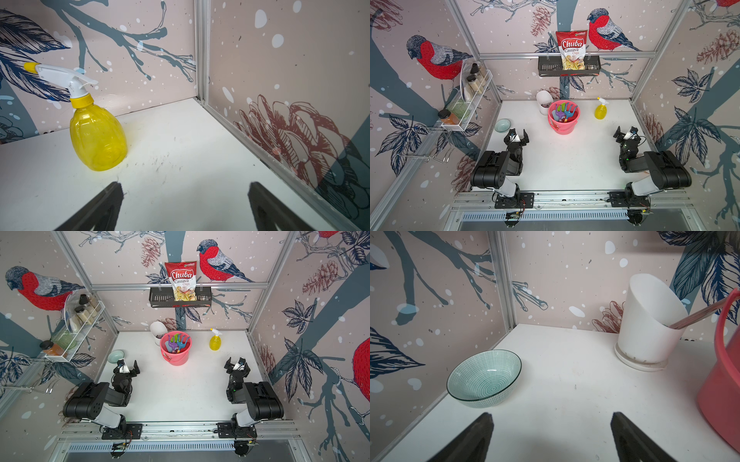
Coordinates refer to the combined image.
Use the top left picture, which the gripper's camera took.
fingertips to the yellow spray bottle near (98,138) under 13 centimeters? no
